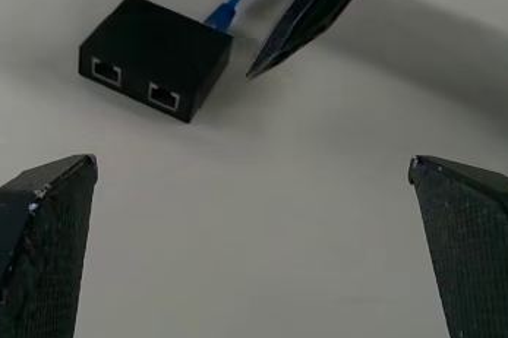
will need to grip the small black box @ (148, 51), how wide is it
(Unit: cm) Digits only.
5.8

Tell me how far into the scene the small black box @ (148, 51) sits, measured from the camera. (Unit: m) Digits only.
0.257

